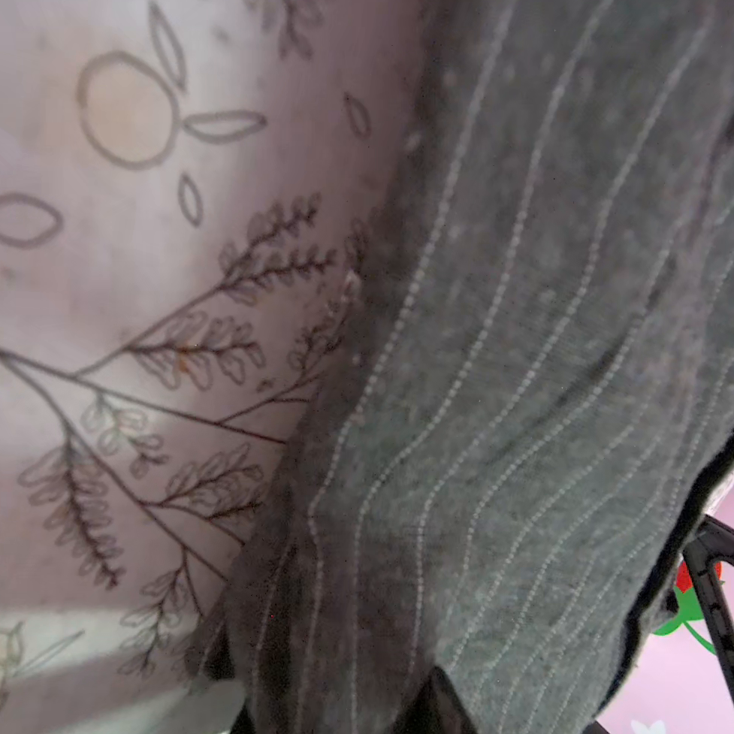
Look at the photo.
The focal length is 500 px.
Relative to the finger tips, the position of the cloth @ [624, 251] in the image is higher.
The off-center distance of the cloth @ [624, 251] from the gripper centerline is 3 centimeters to the right.
